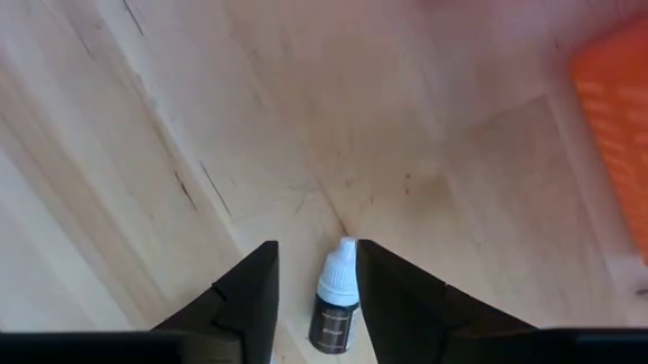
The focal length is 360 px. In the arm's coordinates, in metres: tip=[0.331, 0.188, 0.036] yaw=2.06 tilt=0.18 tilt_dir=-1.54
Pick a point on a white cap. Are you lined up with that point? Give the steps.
White cap: pixel (338, 292)
Spot straight below the gripper: (334, 213)
Error right in the image: about 0.003 m
Error up in the image: about -0.028 m
Image right, in the arm's axes = (cos(yaw), sin(yaw)) = (cos(2.06), sin(2.06)) = (-0.470, 0.883)
Image up, in the arm's axes = (-sin(yaw), cos(yaw)) = (-0.883, -0.470)
Move = error right * image right + error up * image up = 0.003 * (-0.470, 0.883) + (-0.028) * (-0.883, -0.470) = (0.023, 0.016) m
Target = tip + move = (0.331, 0.188) + (0.023, 0.016) = (0.354, 0.204) m
Length of the move = sqrt(0.023^2 + 0.016^2) = 0.028 m
Lined up (within 0.02 m)? 0.028 >= 0.02, so no
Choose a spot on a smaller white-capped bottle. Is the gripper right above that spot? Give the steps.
Smaller white-capped bottle: pixel (335, 314)
Spot straight below the gripper: (334, 213)
Error right in the image: about 0.002 m
Error up in the image: about -0.036 m
Image right, in the arm's axes = (cos(yaw), sin(yaw)) = (cos(2.06), sin(2.06)) = (-0.470, 0.883)
Image up, in the arm's axes = (-sin(yaw), cos(yaw)) = (-0.883, -0.470)
Move = error right * image right + error up * image up = 0.002 * (-0.470, 0.883) + (-0.036) * (-0.883, -0.470) = (0.031, 0.019) m
Target = tip + move = (0.331, 0.188) + (0.031, 0.019) = (0.362, 0.207) m
Length of the move = sqrt(0.031^2 + 0.019^2) = 0.036 m
Lined up (within 0.02 m)? 0.036 >= 0.02, so no
